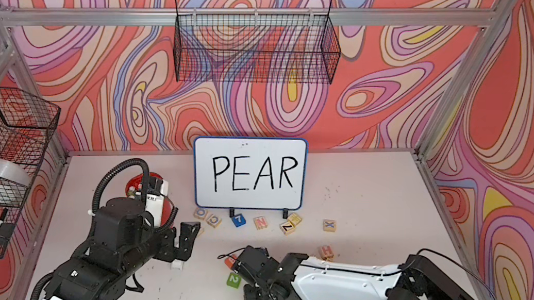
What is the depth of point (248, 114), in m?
1.165
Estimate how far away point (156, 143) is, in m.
1.237
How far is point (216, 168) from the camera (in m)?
1.021
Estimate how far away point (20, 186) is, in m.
0.724
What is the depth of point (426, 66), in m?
1.043
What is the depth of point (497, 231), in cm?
93.7
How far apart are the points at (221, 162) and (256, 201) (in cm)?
14.8
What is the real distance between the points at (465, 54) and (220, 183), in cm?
73.8
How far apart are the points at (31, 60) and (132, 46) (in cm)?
27.1
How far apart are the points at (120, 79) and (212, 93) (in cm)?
26.2
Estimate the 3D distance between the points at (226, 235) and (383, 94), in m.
0.623
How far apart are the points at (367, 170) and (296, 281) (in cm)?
68.6
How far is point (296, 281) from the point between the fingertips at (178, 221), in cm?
25.8
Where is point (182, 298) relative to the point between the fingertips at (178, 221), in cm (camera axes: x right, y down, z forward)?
-1.2, 20.1, 17.5
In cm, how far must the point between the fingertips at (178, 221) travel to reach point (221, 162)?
30.9
